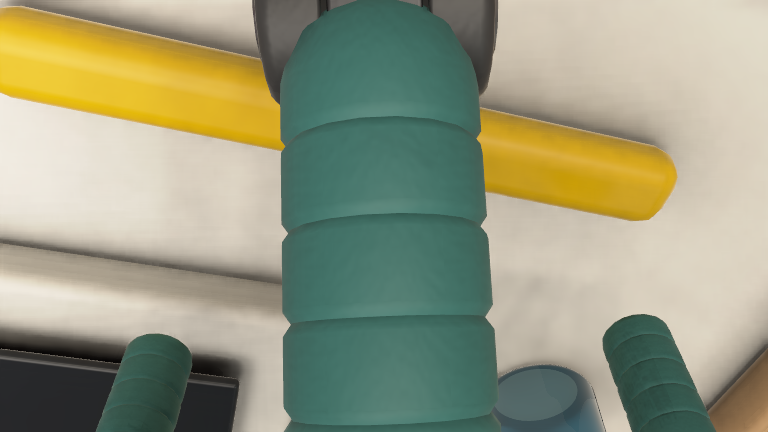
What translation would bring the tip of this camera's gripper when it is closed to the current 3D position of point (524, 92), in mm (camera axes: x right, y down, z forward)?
(30, -31, 25)

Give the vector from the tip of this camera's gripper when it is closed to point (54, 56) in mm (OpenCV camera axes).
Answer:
(-64, -34, 3)

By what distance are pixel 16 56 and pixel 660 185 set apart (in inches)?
5.32

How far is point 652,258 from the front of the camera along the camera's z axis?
19.0 centimetres

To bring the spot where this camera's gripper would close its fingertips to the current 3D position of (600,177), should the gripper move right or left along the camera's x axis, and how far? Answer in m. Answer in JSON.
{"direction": "right", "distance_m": 0.046}

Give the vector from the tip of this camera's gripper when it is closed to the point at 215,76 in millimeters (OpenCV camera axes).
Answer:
(-35, -31, 8)

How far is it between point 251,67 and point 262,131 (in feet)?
0.043

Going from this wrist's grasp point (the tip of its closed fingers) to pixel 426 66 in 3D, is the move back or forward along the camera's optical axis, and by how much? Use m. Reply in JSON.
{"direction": "back", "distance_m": 0.089}

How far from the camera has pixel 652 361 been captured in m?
0.135

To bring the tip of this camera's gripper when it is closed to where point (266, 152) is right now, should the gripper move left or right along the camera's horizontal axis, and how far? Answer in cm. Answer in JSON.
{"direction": "left", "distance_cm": 2.9}

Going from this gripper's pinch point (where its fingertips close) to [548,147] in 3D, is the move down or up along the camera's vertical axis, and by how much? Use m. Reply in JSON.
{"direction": "up", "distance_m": 0.019}

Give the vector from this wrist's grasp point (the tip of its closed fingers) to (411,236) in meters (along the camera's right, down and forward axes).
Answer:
(0.000, -0.003, -0.091)

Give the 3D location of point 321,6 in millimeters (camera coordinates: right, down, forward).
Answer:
(-4, -14, 47)

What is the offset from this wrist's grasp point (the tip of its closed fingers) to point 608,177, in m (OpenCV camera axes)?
(0.048, -0.012, 0.023)

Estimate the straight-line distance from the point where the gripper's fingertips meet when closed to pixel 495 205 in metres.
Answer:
0.053

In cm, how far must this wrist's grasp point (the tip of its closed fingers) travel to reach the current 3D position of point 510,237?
6.0

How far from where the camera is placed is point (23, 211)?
0.578 ft

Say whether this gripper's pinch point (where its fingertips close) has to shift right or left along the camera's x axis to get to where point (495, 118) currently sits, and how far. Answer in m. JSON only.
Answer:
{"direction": "right", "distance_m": 0.023}

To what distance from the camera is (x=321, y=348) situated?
1.62 inches
